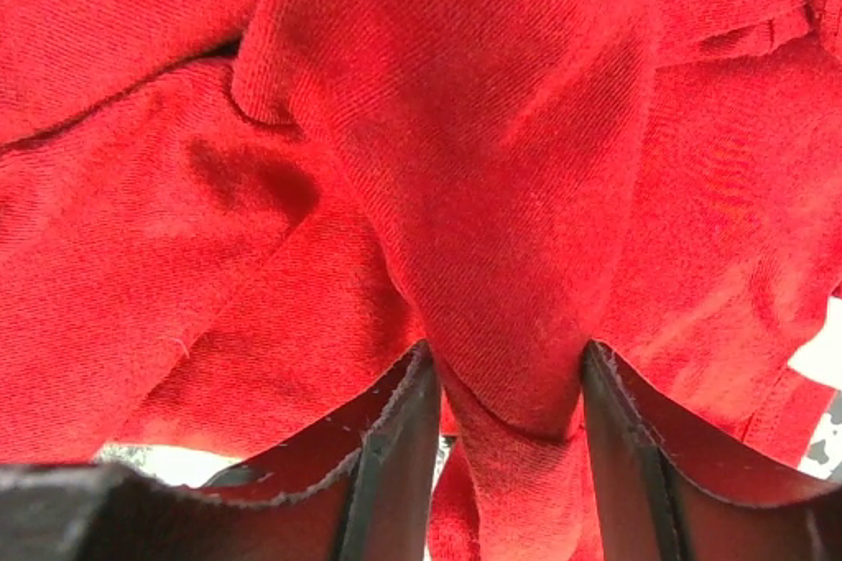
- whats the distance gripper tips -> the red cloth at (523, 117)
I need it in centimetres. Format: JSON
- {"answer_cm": 6.2}
